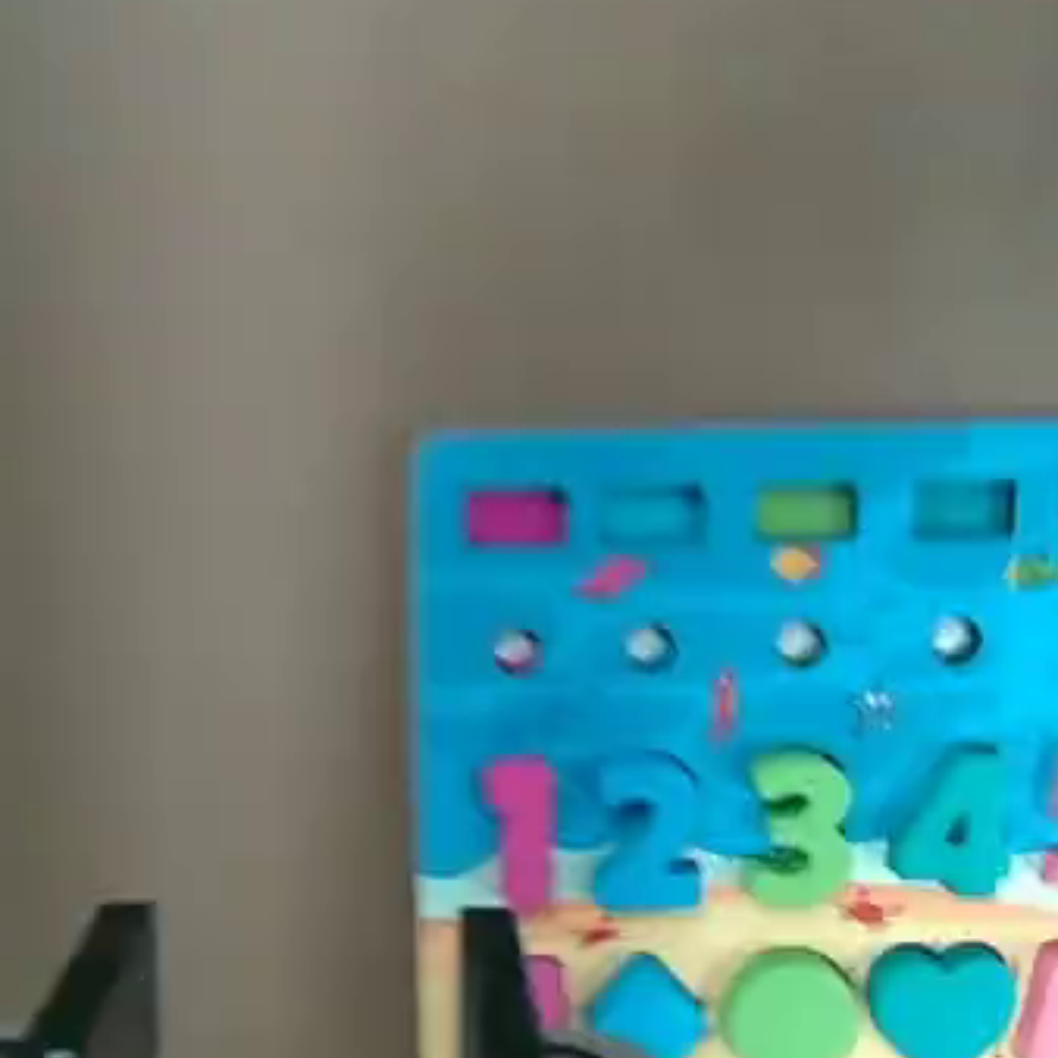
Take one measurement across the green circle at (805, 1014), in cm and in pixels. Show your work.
Actual span ≈ 3.4 cm
Opposite edges: (724, 1014), (859, 1014)
Span in the image = 859 - 724 = 135 px
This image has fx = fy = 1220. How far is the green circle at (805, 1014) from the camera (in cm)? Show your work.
Depth = focal length · actual span / span in the image = 1220 · 3.4 / 135 = 30.7 cm
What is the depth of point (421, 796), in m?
0.303
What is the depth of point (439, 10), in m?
0.280
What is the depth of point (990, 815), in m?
0.297
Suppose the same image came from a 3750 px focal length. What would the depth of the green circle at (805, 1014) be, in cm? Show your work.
Depth = focal length · actual span / span in the image = 3750 · 3.4 / 135 = 94.4 cm
